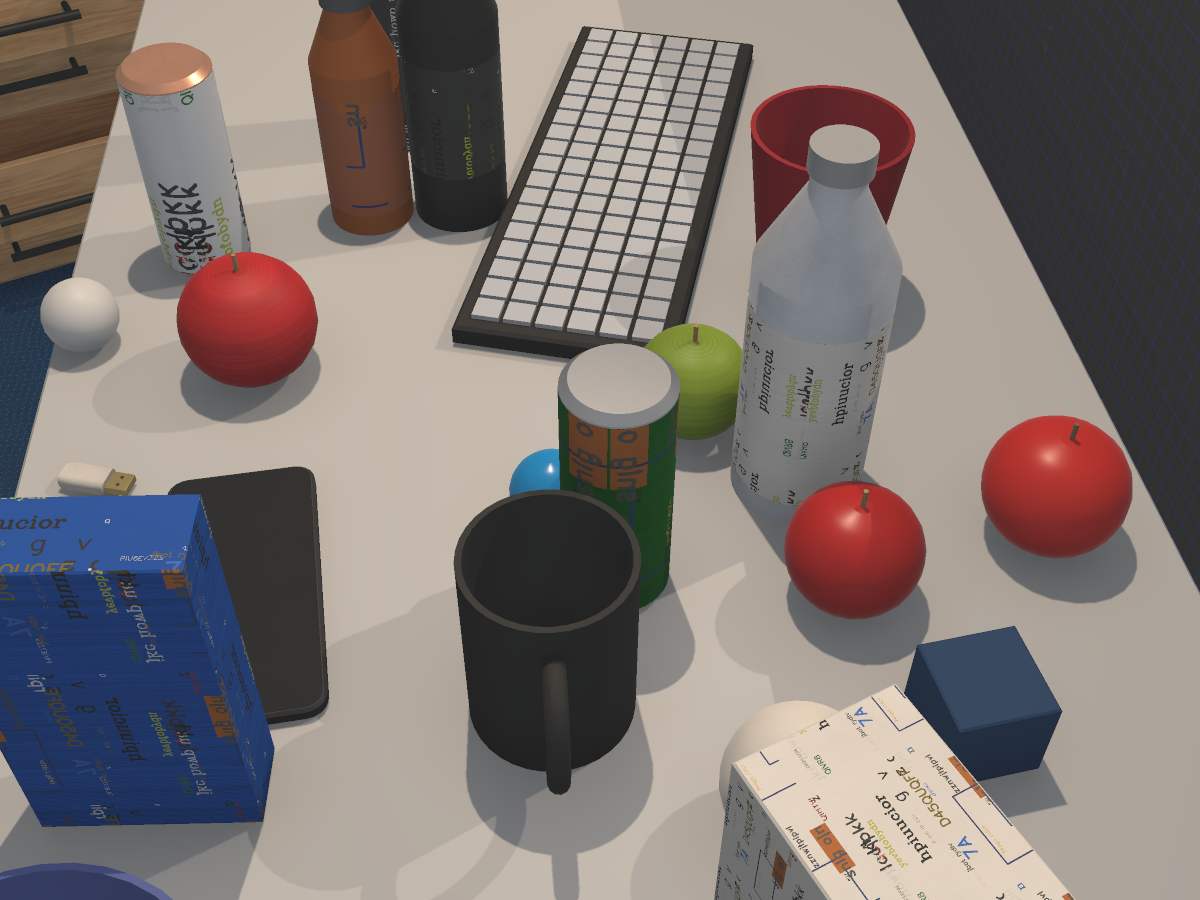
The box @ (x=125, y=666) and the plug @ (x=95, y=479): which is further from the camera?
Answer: The plug is more distant.
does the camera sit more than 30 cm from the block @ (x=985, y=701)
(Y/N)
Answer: Y.
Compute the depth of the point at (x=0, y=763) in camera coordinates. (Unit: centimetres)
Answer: I'd say 62.4 cm.
